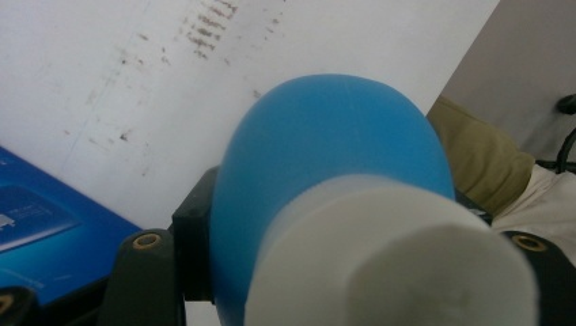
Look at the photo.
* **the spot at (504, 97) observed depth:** 0.949 m.
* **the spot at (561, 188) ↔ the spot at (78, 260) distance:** 0.572 m.
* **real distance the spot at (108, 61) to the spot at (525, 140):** 1.184 m.
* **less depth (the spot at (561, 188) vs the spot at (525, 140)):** The spot at (561, 188).
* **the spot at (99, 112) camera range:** 0.299 m.
